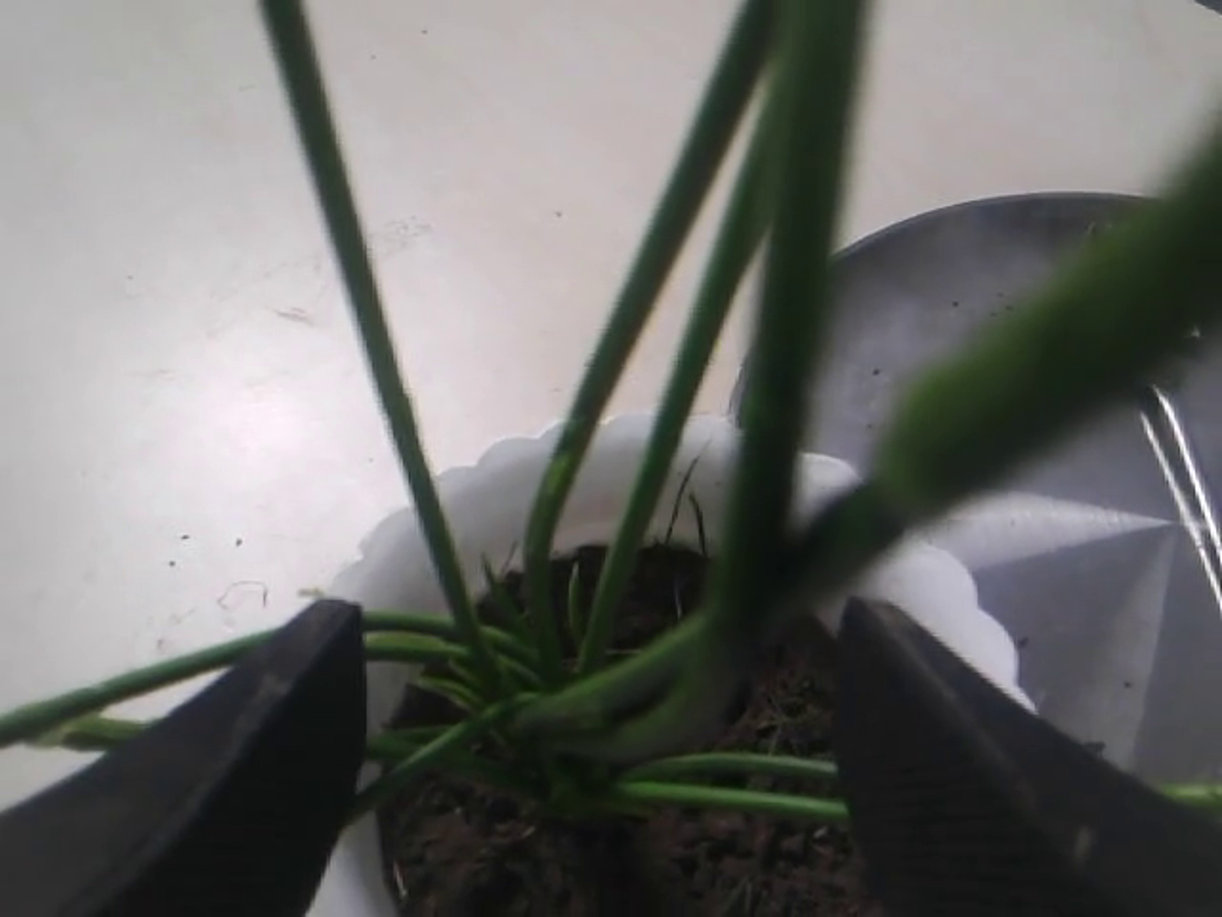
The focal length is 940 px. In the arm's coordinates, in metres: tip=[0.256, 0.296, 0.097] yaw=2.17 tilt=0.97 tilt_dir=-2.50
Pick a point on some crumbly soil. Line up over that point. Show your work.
Crumbly soil: pixel (764, 822)
Spot straight below the gripper: (619, 783)
Gap right in the picture ≈ 0.026 m
Gap up in the picture ≈ -0.006 m
Picture right, in the arm's axes = (cos(yaw), sin(yaw)) = (cos(2.17), sin(2.17)) = (-0.564, 0.826)
Picture up, in the arm's axes = (-sin(yaw), cos(yaw)) = (-0.826, -0.564)
Move = gap right × picture right + gap up × picture up = 0.026 × (-0.564, 0.826) + (-0.006) × (-0.826, -0.564) = (-0.010, 0.025) m
New position = tip + move = (0.256, 0.296) + (-0.010, 0.025) = (0.246, 0.321) m
Length of the move = √((-0.010)² + 0.025²) = 0.027 m
Lined up to begin with (within 0.02 m)? 0.027 ≥ 0.02, so no
